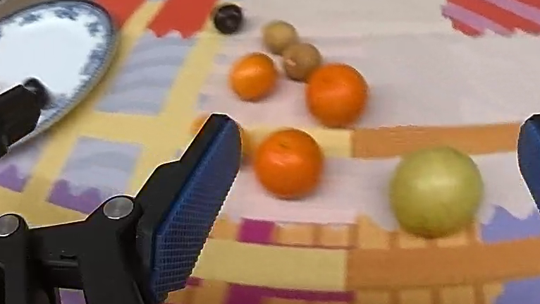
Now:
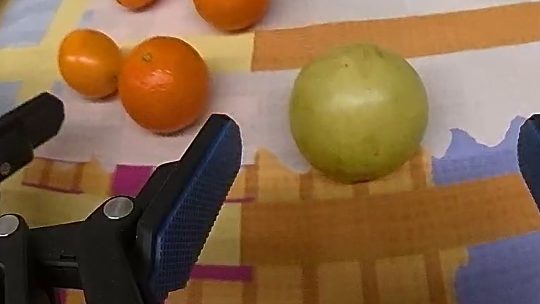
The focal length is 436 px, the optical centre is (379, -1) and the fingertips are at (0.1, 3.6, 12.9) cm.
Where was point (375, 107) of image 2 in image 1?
[451, 187]
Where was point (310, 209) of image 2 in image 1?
[395, 255]
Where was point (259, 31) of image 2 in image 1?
[355, 128]
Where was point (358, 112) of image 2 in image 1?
[440, 190]
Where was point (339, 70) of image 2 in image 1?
[430, 163]
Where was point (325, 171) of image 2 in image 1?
[410, 229]
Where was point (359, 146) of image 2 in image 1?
[439, 212]
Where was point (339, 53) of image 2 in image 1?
[429, 153]
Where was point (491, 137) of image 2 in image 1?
[522, 212]
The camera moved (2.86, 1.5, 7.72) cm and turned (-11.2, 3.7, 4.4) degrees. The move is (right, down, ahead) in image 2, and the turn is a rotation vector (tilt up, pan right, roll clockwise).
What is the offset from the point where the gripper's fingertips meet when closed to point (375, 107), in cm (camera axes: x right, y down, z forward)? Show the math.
Same point in image 1: (451, 187)
Lens distortion: too large to triangulate
Depth by eye ~ 13.1 cm
Right of the camera = (x - centre x) * depth / focal length = (375 - 379) * 13.1 / 436 = -0.1 cm
Down from the camera = (y - centre y) * depth / focal length = (107 - (-1)) * 13.1 / 436 = 3.2 cm
Offset = (right, down, depth) - fingertips = (-0.1, 3.2, 13.1) - (0.1, 3.6, 12.9) = (-0.2, -0.4, 0.2) cm
Is that point where the fingertips would close? yes
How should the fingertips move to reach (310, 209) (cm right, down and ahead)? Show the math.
Same point in image 1: (395, 255)
Lens distortion: too large to triangulate
Depth by eye ~ 14.2 cm
Right of the camera ~ -2.5 cm
Down from the camera ~ 7.5 cm
Offset = (right, down, depth) - fingertips = (-2.5, 7.5, 14.2) - (0.1, 3.6, 12.9) = (-2.6, 3.9, 1.3) cm
Is that point where the fingertips would close? no
